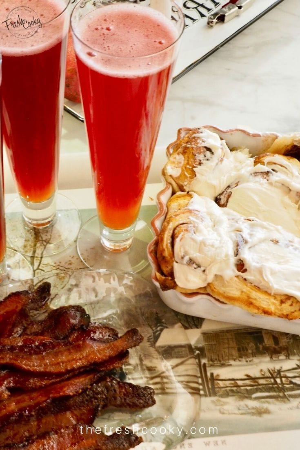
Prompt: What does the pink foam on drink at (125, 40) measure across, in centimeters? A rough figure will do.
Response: Roughly 7cm.

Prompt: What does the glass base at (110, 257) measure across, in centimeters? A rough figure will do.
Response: Roughly 6cm.

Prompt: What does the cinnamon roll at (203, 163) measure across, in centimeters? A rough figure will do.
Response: Roughly 7cm.

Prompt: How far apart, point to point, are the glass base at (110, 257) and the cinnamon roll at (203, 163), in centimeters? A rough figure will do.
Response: Around 12cm.

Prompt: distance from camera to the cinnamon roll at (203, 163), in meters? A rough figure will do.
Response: Estimated at 0.59m.

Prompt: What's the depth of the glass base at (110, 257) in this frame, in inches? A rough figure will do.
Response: It's roughly 25in from the lens.

